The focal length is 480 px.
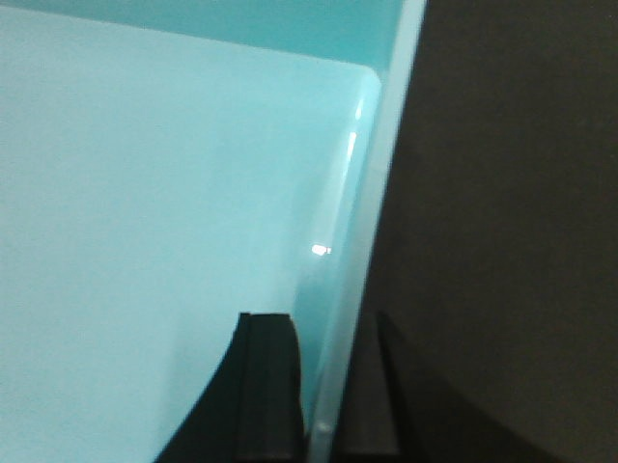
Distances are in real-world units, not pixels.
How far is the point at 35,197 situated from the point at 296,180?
0.102 m

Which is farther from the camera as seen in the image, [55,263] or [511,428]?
[511,428]

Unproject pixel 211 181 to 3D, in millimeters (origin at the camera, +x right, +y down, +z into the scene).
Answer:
(-35, -13, 175)

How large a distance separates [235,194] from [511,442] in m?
0.127

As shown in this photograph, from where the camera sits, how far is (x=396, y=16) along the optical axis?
0.161m

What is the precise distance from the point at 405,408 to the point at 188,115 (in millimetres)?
138

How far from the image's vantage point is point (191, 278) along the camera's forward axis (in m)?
0.172

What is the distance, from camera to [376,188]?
0.130m

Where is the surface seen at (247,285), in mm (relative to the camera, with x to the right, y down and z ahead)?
(-23, 27, 182)

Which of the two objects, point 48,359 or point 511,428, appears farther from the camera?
point 511,428

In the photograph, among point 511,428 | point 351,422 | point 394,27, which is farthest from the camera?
point 511,428

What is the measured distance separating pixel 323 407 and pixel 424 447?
0.043 metres

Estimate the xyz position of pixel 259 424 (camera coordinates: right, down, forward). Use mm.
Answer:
(-8, 33, 76)

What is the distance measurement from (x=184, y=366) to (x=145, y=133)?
0.089 meters

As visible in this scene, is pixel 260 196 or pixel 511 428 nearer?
pixel 260 196

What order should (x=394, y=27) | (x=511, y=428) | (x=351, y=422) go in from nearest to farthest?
(x=351, y=422), (x=394, y=27), (x=511, y=428)

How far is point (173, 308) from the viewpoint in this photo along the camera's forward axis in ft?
0.561

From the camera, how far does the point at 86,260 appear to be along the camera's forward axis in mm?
172

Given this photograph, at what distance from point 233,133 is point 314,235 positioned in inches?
2.13

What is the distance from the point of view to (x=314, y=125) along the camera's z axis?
19.9 cm

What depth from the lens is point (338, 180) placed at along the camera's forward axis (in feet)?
0.674

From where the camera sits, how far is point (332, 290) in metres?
0.198

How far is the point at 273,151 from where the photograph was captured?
0.185 meters
